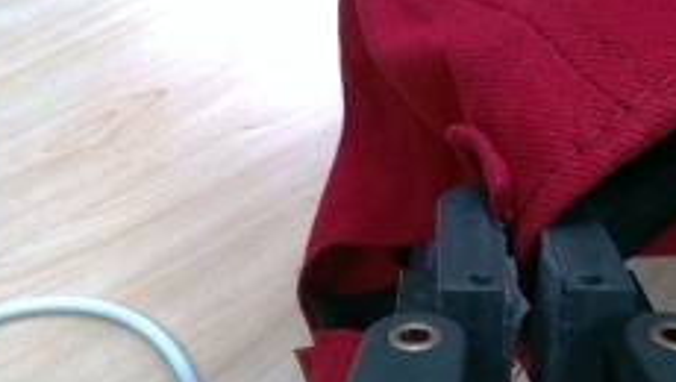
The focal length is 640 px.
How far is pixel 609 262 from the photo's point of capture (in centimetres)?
7.7

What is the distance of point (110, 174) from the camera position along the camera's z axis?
1.002 feet

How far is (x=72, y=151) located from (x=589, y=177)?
281 millimetres

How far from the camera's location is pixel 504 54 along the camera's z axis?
0.327 feet

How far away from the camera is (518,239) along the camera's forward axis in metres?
0.090

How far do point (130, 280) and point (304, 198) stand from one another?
0.076 meters

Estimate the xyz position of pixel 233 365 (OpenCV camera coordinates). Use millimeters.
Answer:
(-37, 63, 239)

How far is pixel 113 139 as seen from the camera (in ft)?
1.050

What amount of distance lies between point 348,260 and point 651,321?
12.3 cm

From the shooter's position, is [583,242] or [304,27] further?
[304,27]

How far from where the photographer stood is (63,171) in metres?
0.309

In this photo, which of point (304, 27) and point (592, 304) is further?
point (304, 27)

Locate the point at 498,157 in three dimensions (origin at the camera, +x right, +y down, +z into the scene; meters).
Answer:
(0.024, -0.005, 0.094)

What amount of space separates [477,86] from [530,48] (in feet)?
0.034

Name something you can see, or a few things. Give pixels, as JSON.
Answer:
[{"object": "red fabric", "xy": [645, 10]}]

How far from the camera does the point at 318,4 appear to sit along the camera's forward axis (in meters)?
0.378

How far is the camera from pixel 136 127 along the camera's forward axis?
0.324 meters

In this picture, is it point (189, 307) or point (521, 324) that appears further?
point (189, 307)
